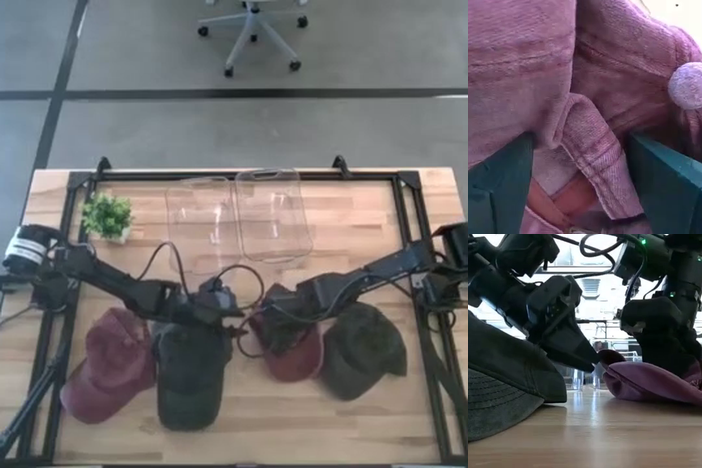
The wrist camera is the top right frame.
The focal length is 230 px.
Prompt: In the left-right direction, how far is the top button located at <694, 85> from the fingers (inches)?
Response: It comes to 1.4 inches to the right.

